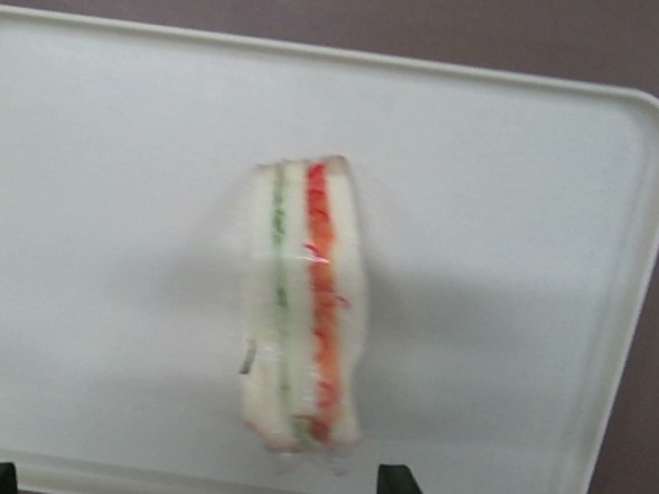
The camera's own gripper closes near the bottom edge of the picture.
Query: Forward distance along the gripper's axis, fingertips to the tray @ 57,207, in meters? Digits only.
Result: 0.178
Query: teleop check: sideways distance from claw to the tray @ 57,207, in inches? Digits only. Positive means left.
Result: 3.5
